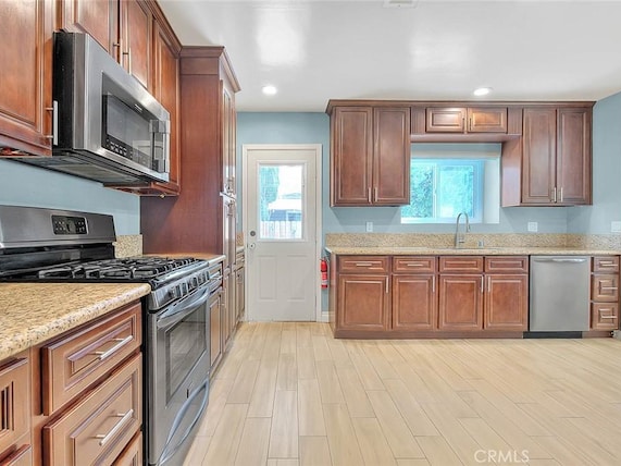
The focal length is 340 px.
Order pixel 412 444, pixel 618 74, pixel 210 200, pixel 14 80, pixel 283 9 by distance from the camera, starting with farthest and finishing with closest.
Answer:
pixel 618 74 → pixel 210 200 → pixel 283 9 → pixel 412 444 → pixel 14 80

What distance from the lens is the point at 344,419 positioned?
6.71 ft

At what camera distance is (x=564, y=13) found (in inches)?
89.7

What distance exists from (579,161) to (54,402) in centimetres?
486

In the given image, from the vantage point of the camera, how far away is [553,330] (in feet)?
11.8

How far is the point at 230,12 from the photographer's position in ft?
7.14

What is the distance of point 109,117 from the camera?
1.46 meters

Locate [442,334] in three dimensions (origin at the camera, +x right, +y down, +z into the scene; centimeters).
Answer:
(135, 105, 360)

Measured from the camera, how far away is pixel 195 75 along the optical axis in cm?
264

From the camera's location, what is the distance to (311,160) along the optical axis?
4.16 m

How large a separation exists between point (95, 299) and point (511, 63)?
135 inches

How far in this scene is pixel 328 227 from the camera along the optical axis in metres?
4.16

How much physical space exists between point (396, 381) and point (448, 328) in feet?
4.10

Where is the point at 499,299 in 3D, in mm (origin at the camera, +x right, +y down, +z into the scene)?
(1915, 679, 3581)

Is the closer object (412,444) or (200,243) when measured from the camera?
(412,444)

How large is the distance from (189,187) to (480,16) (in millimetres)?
2328

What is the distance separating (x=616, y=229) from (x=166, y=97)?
14.6ft

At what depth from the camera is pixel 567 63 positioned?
2.98 meters

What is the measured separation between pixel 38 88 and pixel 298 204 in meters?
3.15

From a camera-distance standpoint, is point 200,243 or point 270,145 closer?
point 200,243

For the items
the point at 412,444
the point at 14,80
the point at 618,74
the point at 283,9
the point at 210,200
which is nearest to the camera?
the point at 14,80

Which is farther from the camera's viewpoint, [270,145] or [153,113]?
[270,145]

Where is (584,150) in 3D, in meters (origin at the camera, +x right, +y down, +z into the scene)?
(2.99, -0.90, 3.89)
